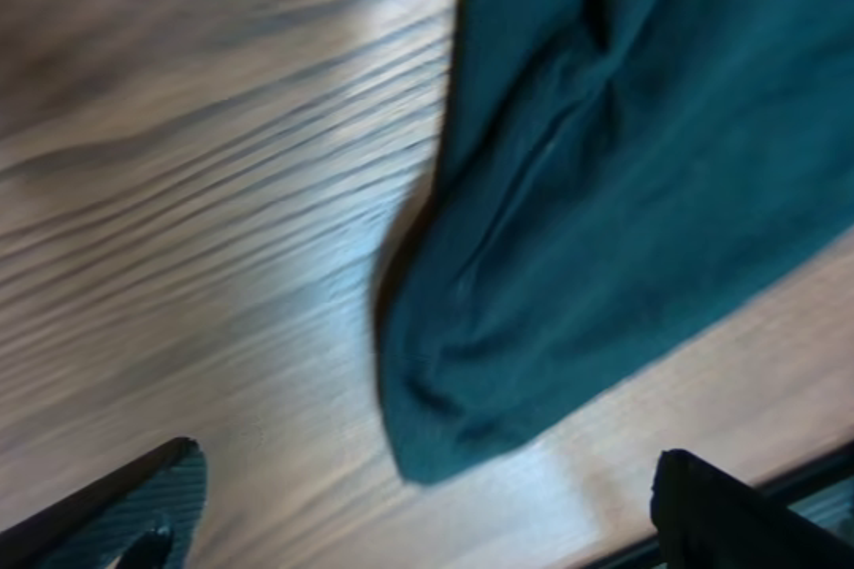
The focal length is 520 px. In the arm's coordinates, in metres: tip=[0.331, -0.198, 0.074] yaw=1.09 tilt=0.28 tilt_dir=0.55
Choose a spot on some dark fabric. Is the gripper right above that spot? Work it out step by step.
Dark fabric: pixel (682, 133)
Spot straight below the gripper: (366, 243)
Offset right in the picture ≈ 0.106 m
Offset up in the picture ≈ 0.029 m
Picture right, in the arm's axes = (cos(yaw), sin(yaw)) = (cos(1.09), sin(1.09)) = (0.462, 0.887)
Picture up, in the arm's axes = (-sin(yaw), cos(yaw)) = (-0.887, 0.462)
Move = offset right × picture right + offset up × picture up = 0.106 × (0.462, 0.887) + 0.029 × (-0.887, 0.462) = (0.023, 0.107) m
Target = tip + move = (0.331, -0.198) + (0.023, 0.107) = (0.354, -0.091) m
Length of the move = √(0.023² + 0.107²) = 0.109 m
Lined up (within 0.02 m)? 0.109 ≥ 0.02, so no
